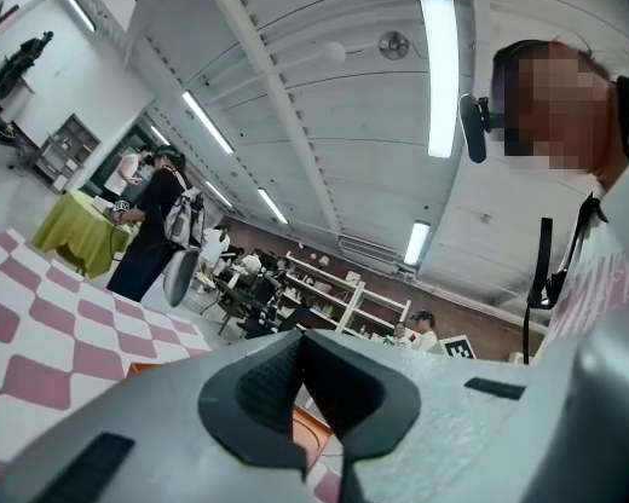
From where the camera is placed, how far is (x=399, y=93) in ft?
4.154

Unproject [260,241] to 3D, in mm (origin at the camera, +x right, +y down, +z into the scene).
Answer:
(-1498, -281, 4930)

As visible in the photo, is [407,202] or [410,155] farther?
[407,202]

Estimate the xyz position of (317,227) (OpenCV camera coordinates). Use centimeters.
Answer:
(7.9, -58.9, 452.4)

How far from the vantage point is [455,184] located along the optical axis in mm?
1614

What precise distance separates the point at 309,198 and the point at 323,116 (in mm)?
1999

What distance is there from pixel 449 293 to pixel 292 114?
4412mm

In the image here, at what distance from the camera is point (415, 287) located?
3.981 metres

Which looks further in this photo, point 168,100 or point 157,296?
point 168,100

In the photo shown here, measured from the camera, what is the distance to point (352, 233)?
423.1cm

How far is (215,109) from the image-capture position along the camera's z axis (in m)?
2.411

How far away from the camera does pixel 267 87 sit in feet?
5.114

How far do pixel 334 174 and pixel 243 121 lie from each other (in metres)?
1.783

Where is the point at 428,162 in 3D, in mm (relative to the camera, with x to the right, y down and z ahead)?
(1310, -979, 1767)

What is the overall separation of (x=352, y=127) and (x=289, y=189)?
2.192 m

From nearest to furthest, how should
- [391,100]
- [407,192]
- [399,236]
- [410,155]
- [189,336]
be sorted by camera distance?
1. [189,336]
2. [391,100]
3. [410,155]
4. [407,192]
5. [399,236]

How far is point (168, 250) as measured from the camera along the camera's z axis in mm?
974

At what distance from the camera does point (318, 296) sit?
13.891 ft

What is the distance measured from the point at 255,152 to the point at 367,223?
260.5 centimetres

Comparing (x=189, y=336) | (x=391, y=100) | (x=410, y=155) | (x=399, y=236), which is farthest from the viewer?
(x=399, y=236)

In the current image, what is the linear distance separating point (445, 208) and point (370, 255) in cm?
222.5

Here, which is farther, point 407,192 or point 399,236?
point 399,236

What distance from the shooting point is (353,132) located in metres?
1.907
